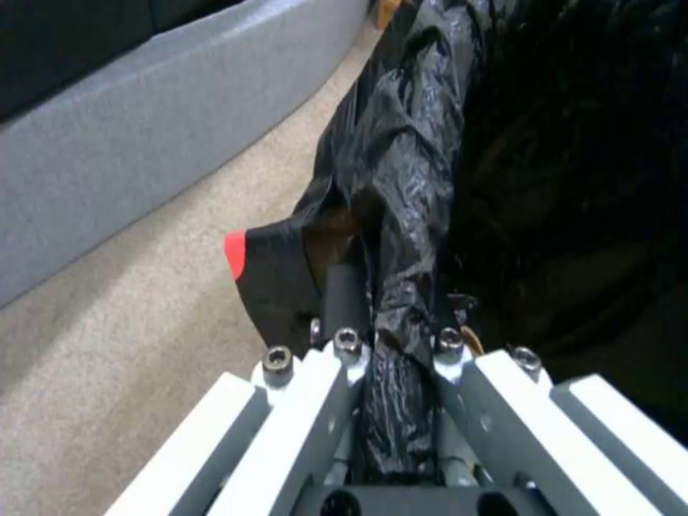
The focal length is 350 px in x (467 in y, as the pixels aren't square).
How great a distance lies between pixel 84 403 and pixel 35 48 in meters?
0.289

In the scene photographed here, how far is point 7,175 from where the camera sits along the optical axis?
37.4 cm

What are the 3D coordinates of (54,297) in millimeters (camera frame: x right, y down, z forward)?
(-382, 41, 454)

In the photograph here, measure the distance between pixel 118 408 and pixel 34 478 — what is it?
0.083 meters

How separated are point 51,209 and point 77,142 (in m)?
0.072

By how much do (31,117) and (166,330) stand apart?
22.9cm

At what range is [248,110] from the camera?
2.046ft

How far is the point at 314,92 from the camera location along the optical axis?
2.546 feet

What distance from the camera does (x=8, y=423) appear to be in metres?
0.377

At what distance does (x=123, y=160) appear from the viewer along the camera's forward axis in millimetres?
474

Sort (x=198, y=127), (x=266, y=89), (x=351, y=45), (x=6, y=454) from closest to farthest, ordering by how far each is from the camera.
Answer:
(x=6, y=454), (x=198, y=127), (x=266, y=89), (x=351, y=45)

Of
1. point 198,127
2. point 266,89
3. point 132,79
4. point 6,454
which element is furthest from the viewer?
point 266,89

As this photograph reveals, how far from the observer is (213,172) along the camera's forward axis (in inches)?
24.33

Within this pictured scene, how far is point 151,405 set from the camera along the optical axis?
16.21 inches

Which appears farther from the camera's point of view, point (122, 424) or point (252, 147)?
point (252, 147)

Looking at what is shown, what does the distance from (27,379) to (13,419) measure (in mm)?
36

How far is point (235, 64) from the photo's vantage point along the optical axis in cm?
55.8

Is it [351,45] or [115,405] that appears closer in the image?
[115,405]

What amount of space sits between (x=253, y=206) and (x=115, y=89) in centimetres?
23.0

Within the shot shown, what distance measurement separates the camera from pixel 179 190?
574 mm

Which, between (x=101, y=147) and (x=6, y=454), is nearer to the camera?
(x=6, y=454)

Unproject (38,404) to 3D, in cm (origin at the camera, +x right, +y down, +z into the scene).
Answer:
(-34.8, 12.6, 39.1)

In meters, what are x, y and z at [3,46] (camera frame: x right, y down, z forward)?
(-0.318, -0.147, 0.323)
